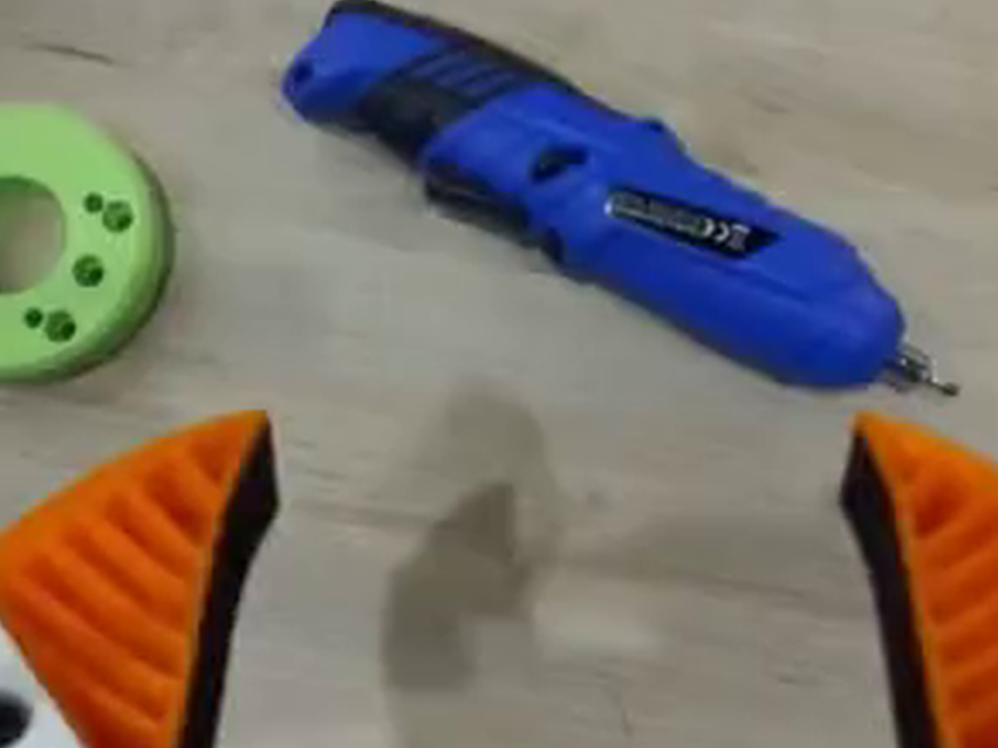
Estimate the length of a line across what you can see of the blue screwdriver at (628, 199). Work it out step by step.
True size ≈ 5.1 cm
Edges: (584, 283), (666, 129)
Apparent size = √((666 - 584)² + (283 - 129)²) = 174 px
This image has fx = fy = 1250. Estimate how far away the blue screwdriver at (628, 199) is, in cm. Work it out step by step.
Depth = focal length × true size / apparent size = 1250 × 5.1 / 174 = 36.6 cm
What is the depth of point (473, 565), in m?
0.407
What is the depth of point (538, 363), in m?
0.404
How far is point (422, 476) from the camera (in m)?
0.405
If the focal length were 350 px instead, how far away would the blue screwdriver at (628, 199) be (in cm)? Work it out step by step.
Depth = focal length × true size / apparent size = 350 × 5.1 / 174 = 10.3 cm
